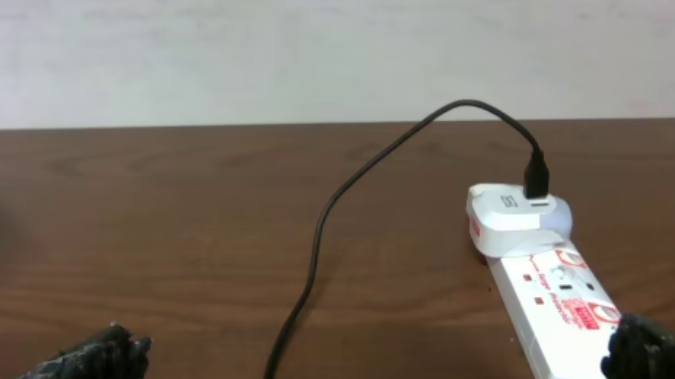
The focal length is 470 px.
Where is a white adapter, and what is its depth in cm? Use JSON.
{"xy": [563, 312], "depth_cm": 29.7}
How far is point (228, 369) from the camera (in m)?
0.296
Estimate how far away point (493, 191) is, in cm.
35.5
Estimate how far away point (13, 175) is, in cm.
51.5
